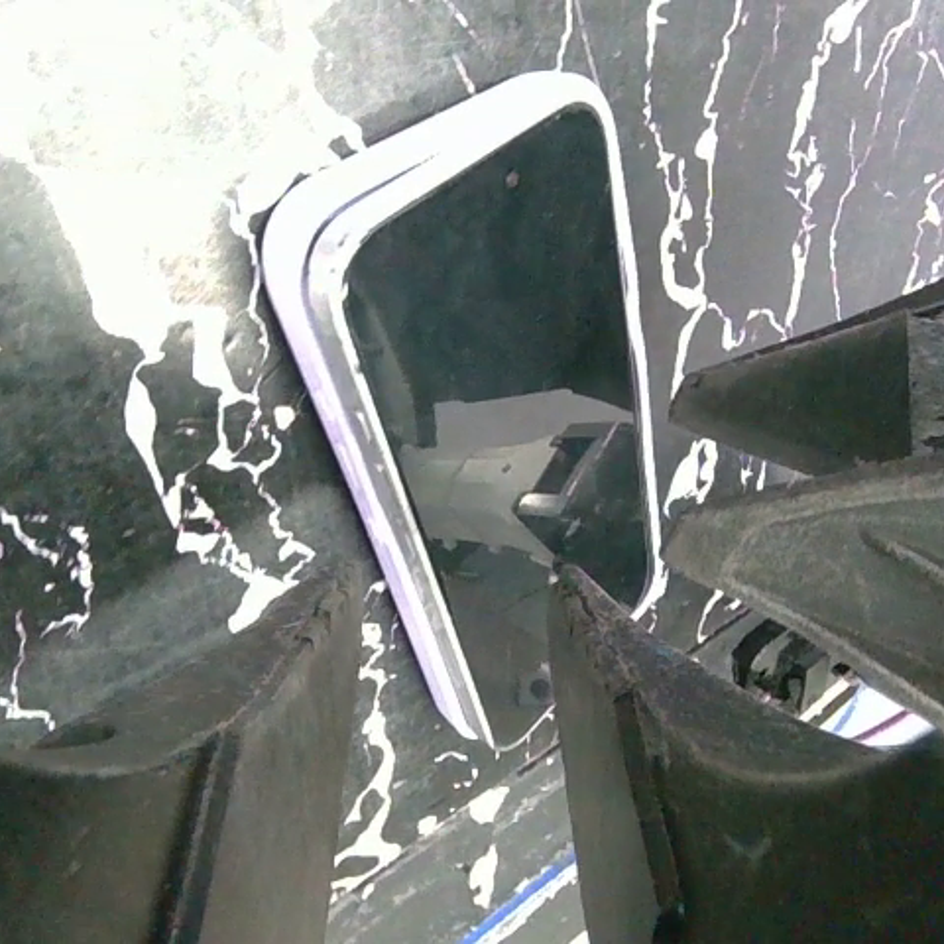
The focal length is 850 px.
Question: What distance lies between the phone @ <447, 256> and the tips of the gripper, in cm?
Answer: 5.9 cm

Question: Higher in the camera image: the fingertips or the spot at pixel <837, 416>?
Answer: the spot at pixel <837, 416>

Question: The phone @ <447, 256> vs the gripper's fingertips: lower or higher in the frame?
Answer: higher

